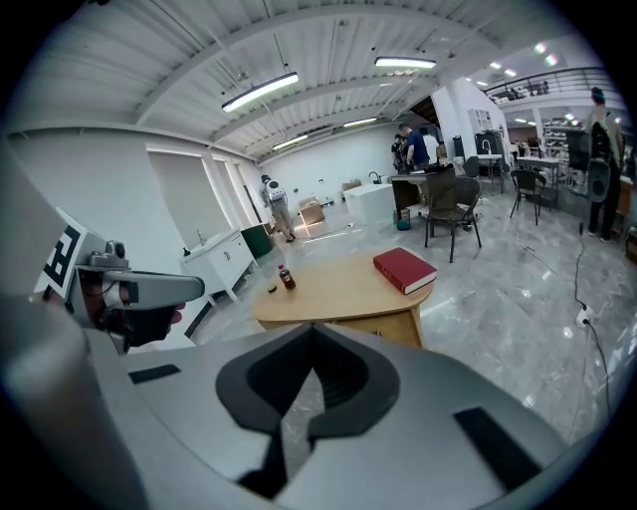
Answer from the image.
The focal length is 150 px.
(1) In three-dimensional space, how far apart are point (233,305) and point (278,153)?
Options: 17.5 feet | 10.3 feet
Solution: 17.5 feet
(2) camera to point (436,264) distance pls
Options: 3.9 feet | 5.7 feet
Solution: 3.9 feet
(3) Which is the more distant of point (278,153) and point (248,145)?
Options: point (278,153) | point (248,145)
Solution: point (278,153)
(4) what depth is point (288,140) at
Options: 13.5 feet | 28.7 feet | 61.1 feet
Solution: 13.5 feet
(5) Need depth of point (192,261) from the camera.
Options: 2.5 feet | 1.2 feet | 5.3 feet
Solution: 5.3 feet
